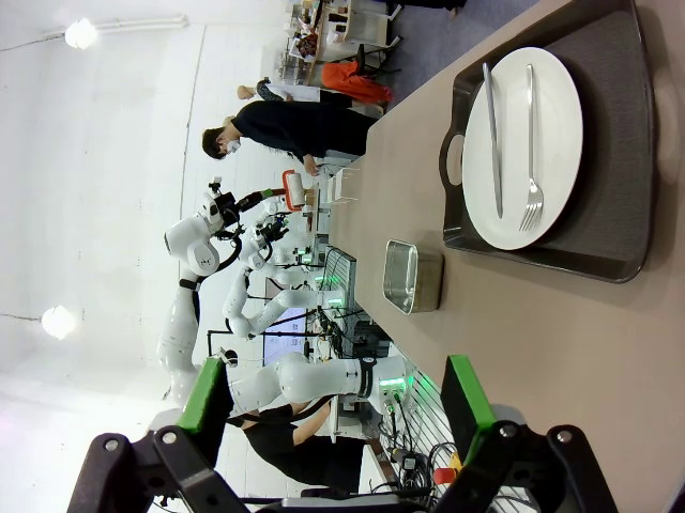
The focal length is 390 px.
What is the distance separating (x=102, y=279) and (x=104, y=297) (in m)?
0.220

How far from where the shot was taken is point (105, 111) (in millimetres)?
3734

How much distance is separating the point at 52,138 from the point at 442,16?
14.556 ft

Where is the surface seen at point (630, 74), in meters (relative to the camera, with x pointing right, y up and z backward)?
(0.271, 0.180, -0.262)

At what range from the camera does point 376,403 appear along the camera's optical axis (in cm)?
118.1

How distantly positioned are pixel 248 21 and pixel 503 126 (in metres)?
4.729

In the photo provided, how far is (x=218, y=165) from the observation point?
164.00 inches

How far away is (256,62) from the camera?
13.464 ft

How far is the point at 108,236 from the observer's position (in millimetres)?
3944

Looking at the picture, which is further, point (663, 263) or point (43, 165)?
point (43, 165)

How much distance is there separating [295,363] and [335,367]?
120 millimetres

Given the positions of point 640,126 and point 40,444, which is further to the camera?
point 40,444

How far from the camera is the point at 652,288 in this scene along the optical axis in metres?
0.258

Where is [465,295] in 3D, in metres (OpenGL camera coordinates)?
(0.192, -0.049, -0.594)

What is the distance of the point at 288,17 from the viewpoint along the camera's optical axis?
13.362 ft

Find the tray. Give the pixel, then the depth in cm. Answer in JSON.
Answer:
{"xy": [623, 160], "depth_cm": 28.8}

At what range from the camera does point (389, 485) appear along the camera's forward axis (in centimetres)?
111.2

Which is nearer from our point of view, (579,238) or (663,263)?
(663,263)
